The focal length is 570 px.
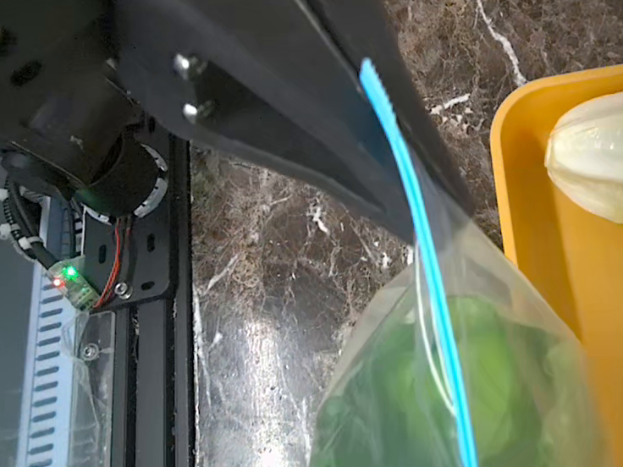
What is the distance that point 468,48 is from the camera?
1.710 ft

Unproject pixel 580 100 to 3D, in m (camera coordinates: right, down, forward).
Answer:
(0.212, -0.100, 0.411)

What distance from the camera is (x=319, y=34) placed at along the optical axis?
0.361 ft

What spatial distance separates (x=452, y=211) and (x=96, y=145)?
0.38m

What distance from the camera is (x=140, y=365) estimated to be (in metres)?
0.51

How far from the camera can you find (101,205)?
0.52 meters

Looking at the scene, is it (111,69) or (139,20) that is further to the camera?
(111,69)

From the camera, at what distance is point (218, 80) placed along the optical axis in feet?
0.44

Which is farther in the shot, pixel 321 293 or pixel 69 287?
pixel 69 287

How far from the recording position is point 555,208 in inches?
17.31

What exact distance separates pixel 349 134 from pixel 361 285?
14.40 inches

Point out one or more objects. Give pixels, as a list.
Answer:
- blue zip strip [442, 322]

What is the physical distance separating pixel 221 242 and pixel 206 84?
0.40 m

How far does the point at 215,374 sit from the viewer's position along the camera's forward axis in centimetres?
48.5

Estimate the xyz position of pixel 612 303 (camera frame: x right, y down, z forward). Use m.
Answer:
(0.231, 0.052, 0.399)

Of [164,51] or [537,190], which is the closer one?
[164,51]

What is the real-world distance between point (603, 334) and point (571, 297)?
0.116 feet

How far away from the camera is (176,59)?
0.12m
